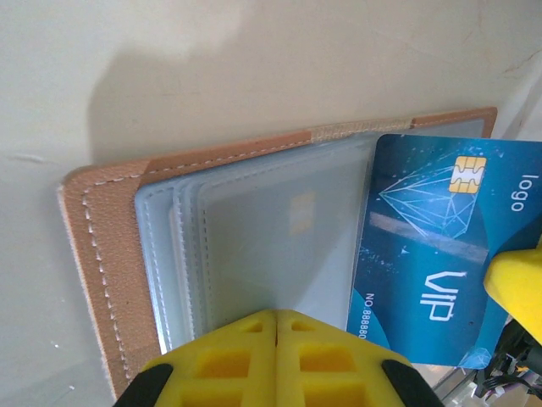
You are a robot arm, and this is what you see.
**In the wrist camera image, what side-to-side and up-down translation aligns the tool tip with the grey pockets at (x=254, y=246)? Answer in a sentence.**
Shift 0.6 cm left and 2.8 cm up.

